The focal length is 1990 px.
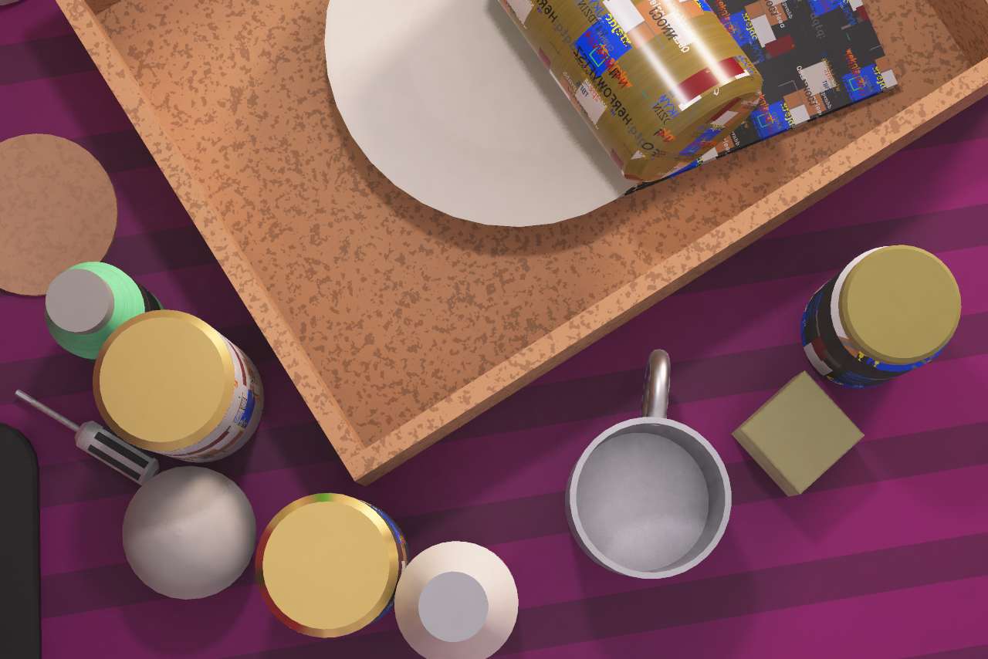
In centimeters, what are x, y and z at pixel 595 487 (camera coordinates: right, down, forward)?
(5.3, 8.2, 102.8)

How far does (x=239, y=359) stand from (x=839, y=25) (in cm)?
36.2

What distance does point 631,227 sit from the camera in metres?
1.044

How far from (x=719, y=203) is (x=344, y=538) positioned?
0.283 m

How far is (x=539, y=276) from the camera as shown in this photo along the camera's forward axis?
1042mm

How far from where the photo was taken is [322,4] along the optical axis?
105.9 cm

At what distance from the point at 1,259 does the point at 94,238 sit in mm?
50

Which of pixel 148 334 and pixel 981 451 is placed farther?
pixel 981 451

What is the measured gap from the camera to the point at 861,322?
3.016ft

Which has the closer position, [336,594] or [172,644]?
[336,594]

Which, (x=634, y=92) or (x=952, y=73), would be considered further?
(x=952, y=73)

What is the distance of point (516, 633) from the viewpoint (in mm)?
1024

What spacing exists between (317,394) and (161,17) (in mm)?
238

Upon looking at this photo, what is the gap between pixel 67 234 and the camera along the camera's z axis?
104.4 centimetres

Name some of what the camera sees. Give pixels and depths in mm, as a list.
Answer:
- can (330, 564): 907 mm
- screwdriver (106, 446): 1020 mm

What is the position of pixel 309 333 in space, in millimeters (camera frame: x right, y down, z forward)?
(-96, 2, 1039)

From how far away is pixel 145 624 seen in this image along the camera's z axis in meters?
1.025

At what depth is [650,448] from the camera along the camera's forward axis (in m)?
1.030
